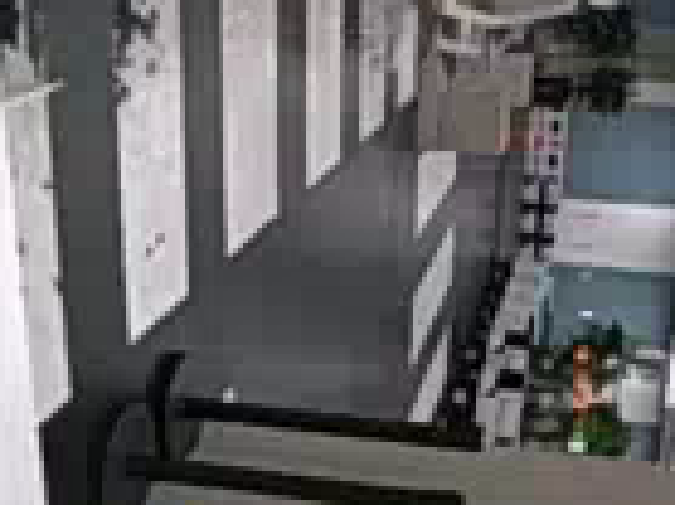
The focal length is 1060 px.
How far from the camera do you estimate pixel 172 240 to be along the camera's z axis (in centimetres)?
293.1

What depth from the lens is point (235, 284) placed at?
137.84 inches

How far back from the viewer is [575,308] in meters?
14.559

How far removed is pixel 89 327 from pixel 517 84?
6.153 m

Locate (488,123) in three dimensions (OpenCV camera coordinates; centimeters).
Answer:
(96.3, -82.1, 683.8)

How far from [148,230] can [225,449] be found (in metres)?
0.885

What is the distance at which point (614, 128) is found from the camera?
46.288ft

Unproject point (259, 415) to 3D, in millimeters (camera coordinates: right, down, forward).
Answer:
(-223, 468, 2994)

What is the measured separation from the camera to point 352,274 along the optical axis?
5290 millimetres

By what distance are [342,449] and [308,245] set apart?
4.012ft

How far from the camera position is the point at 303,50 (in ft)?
13.357

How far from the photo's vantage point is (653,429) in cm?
1358.2

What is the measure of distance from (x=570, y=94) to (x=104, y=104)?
1236.6 cm

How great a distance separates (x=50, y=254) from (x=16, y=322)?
5.376 ft

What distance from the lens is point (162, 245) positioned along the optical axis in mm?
2881

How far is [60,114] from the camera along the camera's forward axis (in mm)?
2268

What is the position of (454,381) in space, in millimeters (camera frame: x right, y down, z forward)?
(1082, 1211, 9822)
